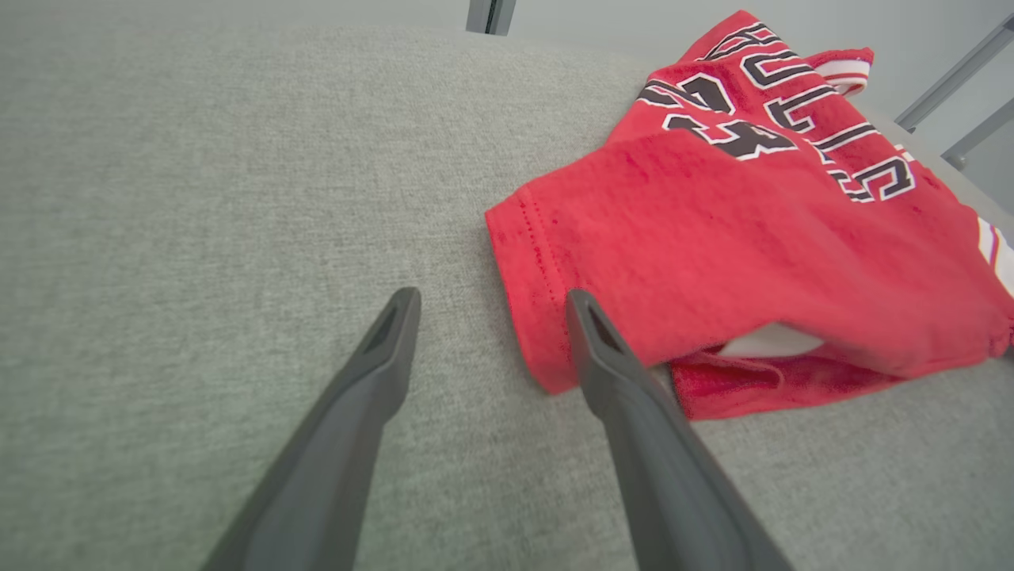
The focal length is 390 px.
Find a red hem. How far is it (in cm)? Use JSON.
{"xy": [539, 318], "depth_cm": 11.4}
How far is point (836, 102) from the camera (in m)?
0.228
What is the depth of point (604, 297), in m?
0.111
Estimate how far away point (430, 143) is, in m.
0.165
